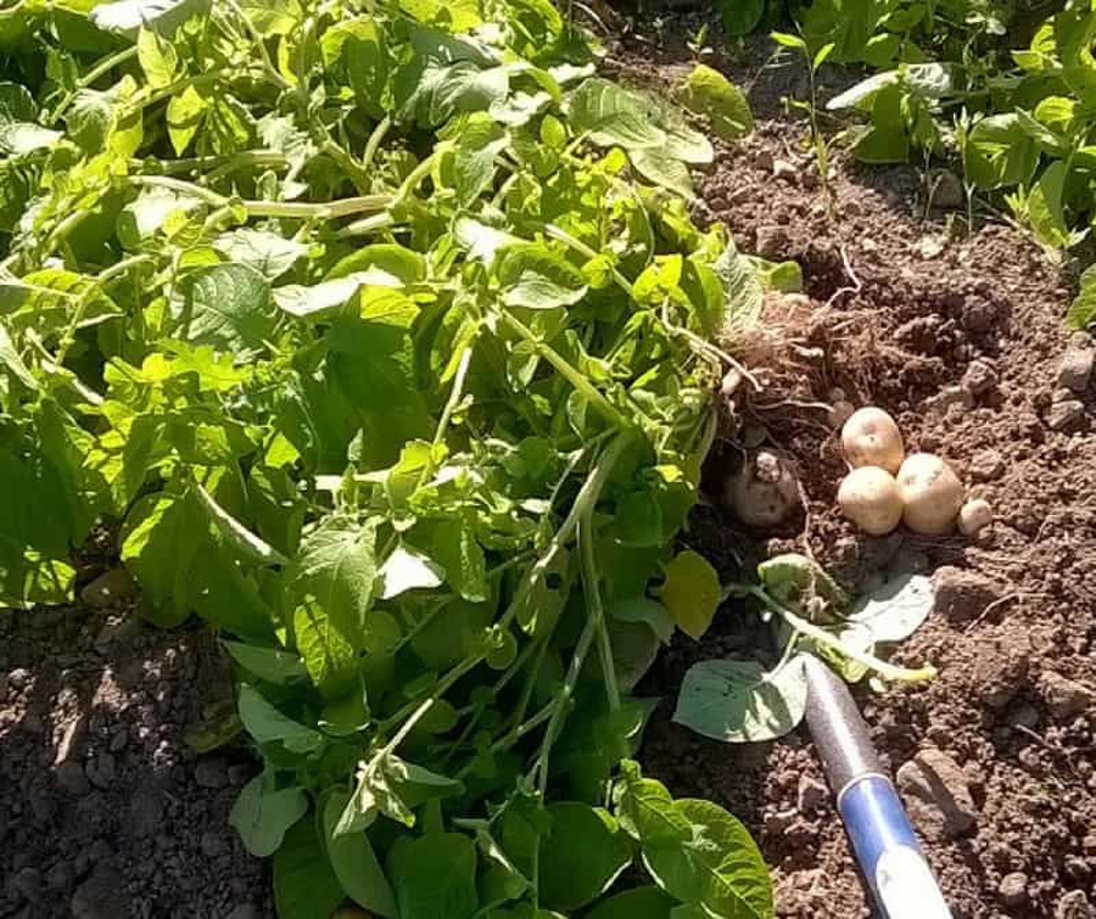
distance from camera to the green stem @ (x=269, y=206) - 1.50m.
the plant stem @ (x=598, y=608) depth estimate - 1.43m.
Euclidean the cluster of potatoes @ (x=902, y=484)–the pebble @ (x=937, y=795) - 0.20m.
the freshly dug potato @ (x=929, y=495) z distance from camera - 1.50m.
